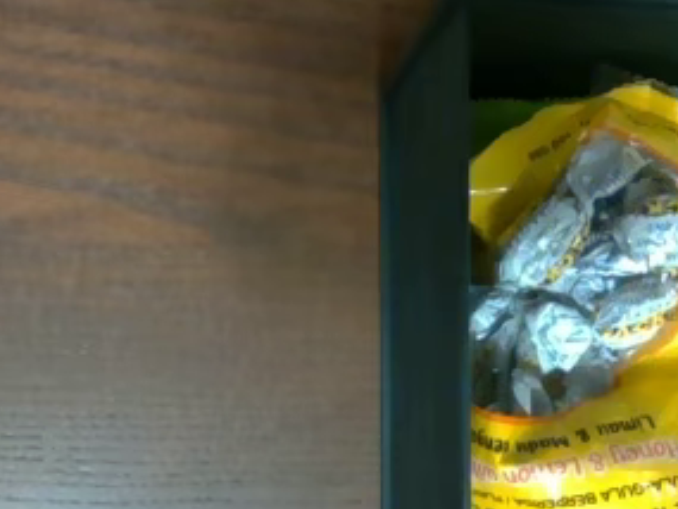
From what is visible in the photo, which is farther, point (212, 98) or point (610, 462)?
point (212, 98)

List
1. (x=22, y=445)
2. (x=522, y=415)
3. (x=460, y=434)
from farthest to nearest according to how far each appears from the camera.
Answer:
(x=22, y=445) > (x=522, y=415) > (x=460, y=434)

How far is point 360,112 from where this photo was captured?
0.25 m

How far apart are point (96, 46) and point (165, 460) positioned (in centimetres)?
12.9

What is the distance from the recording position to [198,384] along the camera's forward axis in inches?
9.45

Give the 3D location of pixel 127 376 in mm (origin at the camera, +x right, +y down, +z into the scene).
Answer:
(-65, 38, 238)

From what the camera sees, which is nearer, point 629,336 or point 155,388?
point 629,336

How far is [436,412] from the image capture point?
0.19 meters

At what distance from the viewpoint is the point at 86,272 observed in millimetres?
238

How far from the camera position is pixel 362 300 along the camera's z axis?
0.814 feet

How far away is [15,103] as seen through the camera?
0.784 ft

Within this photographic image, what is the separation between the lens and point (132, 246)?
24.0 cm

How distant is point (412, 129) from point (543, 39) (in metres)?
0.04

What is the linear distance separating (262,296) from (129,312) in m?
0.04

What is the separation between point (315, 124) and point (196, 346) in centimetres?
7.9

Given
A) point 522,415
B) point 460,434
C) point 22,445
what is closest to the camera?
point 460,434

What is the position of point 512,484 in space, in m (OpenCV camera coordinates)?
(0.042, 0.056, 0.184)

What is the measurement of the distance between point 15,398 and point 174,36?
0.396ft

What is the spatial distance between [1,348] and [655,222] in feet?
0.61

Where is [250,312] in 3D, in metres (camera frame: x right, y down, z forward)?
(-0.027, 0.019, 0.243)

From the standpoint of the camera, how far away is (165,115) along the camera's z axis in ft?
0.80

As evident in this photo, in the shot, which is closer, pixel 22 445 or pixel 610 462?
pixel 610 462

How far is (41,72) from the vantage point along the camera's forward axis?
240 millimetres
